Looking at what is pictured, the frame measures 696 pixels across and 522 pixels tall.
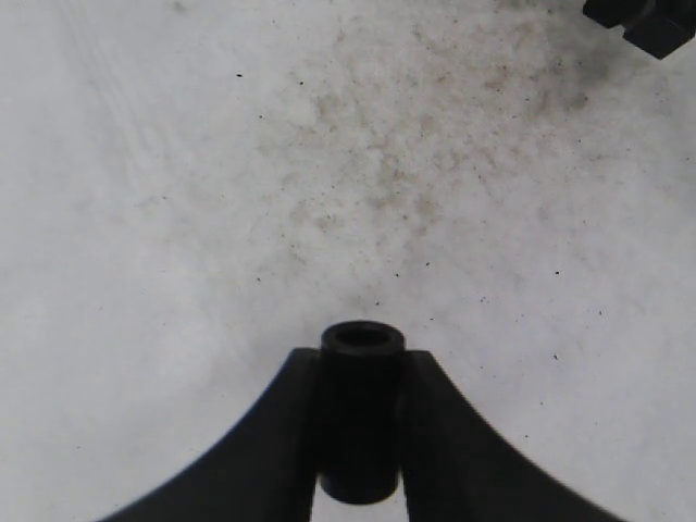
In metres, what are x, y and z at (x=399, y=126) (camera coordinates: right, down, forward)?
(0.029, -0.064, 0.311)

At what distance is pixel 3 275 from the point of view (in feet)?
0.846

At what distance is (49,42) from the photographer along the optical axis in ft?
0.964

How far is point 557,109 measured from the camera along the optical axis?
33.0 centimetres

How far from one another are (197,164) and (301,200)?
58mm

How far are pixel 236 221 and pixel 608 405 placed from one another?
0.710 feet

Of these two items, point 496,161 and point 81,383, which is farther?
point 496,161

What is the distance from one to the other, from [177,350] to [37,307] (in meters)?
0.068

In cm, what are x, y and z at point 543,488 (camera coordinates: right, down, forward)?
(2.4, 3.1, 6.8)

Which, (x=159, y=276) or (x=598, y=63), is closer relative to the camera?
(x=159, y=276)

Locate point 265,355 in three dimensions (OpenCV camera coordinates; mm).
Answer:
(-41, 58, 265)

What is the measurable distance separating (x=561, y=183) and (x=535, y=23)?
4.30 inches

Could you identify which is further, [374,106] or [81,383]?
[374,106]

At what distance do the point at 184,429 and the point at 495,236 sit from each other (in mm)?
188

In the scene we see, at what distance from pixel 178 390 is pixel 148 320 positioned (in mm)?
37

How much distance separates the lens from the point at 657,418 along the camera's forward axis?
11.20 inches

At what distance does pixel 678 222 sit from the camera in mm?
320

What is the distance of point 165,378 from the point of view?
255 mm

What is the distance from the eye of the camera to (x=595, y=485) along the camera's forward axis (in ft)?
0.887

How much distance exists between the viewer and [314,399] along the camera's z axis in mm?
101

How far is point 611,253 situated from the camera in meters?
0.308
